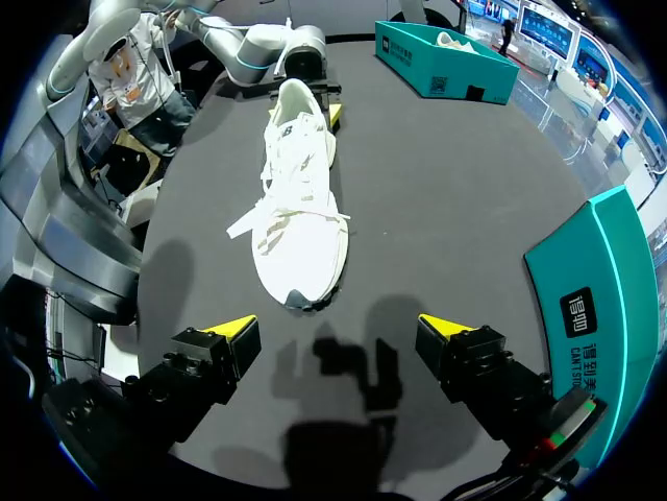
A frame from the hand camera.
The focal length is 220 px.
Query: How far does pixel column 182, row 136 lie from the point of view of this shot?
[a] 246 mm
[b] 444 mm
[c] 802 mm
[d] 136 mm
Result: b
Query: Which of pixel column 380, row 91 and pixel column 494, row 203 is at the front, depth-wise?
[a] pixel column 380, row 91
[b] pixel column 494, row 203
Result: b
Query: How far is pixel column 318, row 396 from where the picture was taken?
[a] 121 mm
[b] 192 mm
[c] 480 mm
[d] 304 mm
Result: b
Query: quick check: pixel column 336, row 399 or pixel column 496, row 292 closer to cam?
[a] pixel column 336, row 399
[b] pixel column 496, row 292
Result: a
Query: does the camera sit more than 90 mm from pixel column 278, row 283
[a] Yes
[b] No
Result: a
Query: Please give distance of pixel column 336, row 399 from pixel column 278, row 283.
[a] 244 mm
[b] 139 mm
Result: b
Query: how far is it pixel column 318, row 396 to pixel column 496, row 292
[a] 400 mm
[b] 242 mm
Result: b
